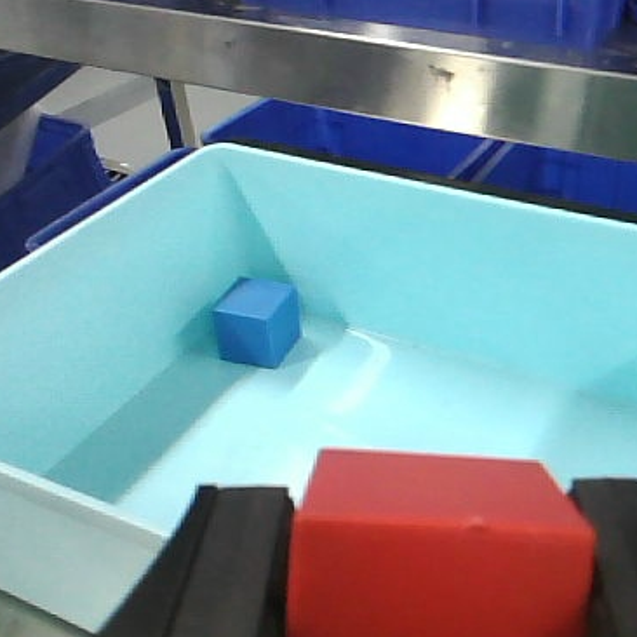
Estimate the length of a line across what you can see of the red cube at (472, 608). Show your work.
Actual size ≈ 3.3 cm
Edges: (288, 598), (585, 615)
Size in the image = √((585 - 288)² + (615 - 598)²) = 297 px
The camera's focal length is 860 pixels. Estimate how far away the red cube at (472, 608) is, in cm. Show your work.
Depth = focal length · actual size / size in the image = 860 · 3.3 / 297 = 9.6 cm
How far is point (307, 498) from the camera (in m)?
0.10
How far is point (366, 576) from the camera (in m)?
0.09
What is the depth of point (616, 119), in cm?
57.4
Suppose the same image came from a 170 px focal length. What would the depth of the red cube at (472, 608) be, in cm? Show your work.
Depth = focal length · actual size / size in the image = 170 · 3.3 / 297 = 1.9 cm
